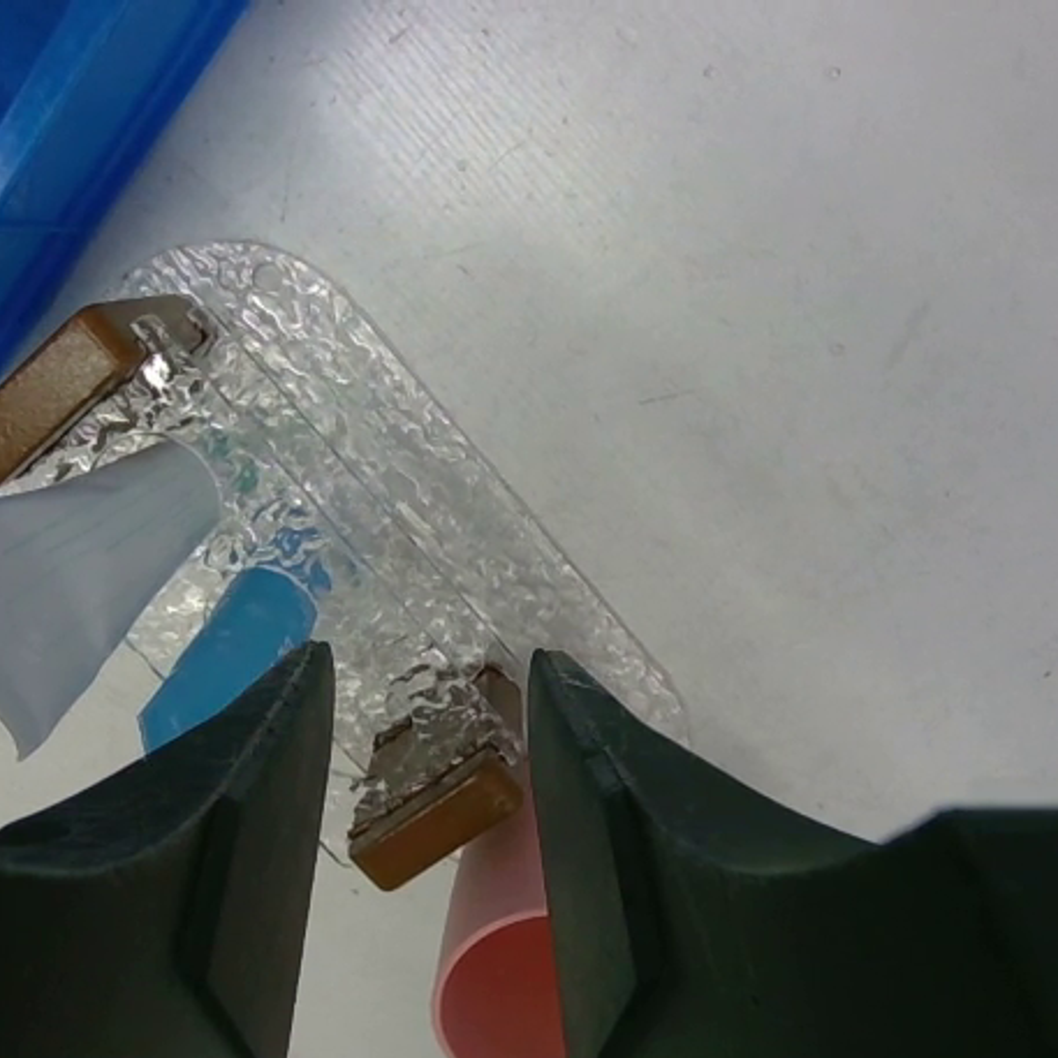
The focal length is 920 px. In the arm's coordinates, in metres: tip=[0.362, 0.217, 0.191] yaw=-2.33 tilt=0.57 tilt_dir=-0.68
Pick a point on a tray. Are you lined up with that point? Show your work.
Tray: pixel (406, 496)
Spot straight below the gripper: (458, 449)
Error right in the picture: about -0.019 m
Error up in the picture: about -0.018 m
Picture right, in the arm's axes = (cos(yaw), sin(yaw)) = (cos(-2.33), sin(-2.33)) = (-0.688, -0.725)
Picture up, in the arm's axes = (-sin(yaw), cos(yaw)) = (0.725, -0.688)
Move = error right * picture right + error up * picture up = -0.019 * (-0.688, -0.725) + (-0.018) * (0.725, -0.688) = (0.000, 0.026) m
Target = tip + move = (0.362, 0.217) + (0.000, 0.026) = (0.362, 0.243) m
Length of the move = sqrt(0.000^2 + 0.026^2) = 0.026 m
Lined up (within 0.02 m)? 0.026 >= 0.02, so no
